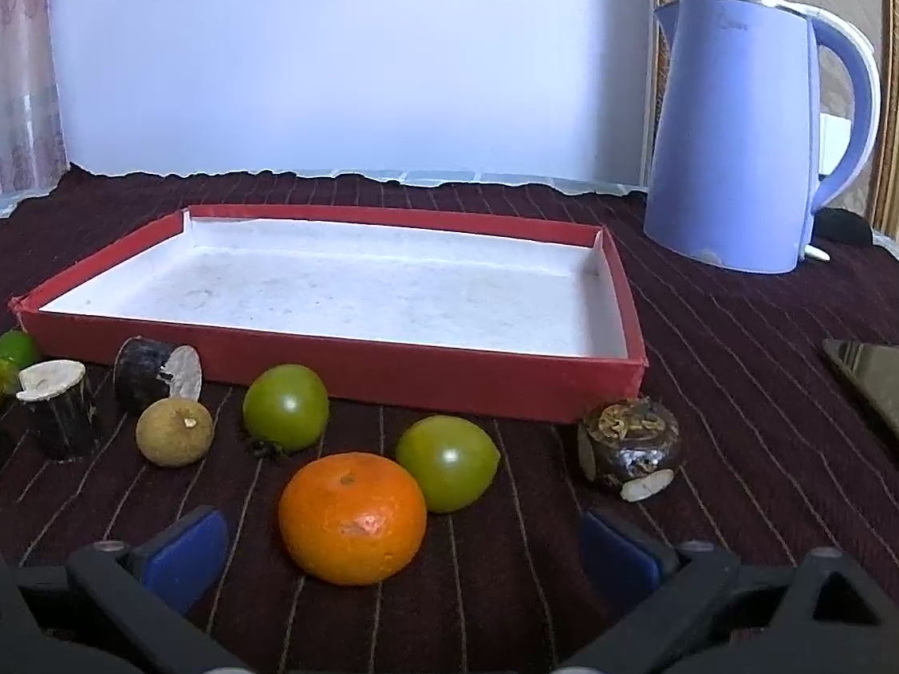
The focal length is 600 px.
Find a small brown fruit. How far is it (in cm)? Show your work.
Pixel: (175, 428)
Opposite edges: (174, 398), (174, 467)
Size in the image = 467 - 398 = 69 px
True size ≈ 2.6 cm
Depth = focal length × true size / size in the image = 600 × 2.6 / 69 = 22.6 cm
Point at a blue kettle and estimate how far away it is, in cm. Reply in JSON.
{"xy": [739, 187], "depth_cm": 40.7}
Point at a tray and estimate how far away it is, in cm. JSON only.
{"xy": [423, 309], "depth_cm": 34.1}
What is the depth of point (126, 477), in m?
0.214
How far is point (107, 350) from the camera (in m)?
0.276
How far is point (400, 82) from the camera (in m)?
0.901
